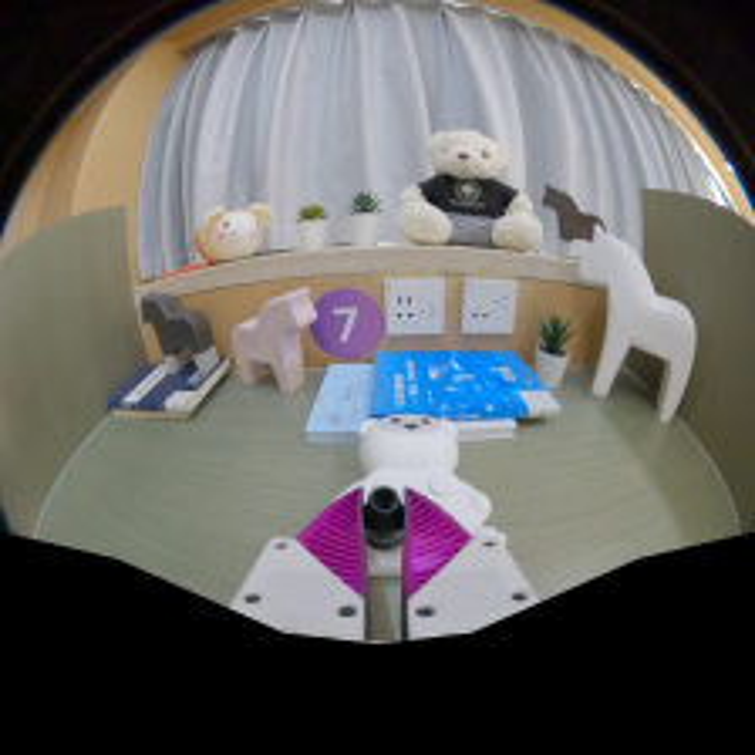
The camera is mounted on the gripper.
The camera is 21.9 centimetres above the table.
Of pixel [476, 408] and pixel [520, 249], pixel [476, 408] is lower.
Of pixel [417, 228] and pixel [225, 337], pixel [225, 337] is lower.
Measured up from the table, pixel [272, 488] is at 0.0 centimetres.
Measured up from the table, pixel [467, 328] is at 7.1 centimetres.
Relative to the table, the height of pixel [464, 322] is 8.1 centimetres.
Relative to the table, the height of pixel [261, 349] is 6.8 centimetres.
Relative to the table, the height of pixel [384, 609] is 0.0 centimetres.
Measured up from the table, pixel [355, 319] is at 8.5 centimetres.
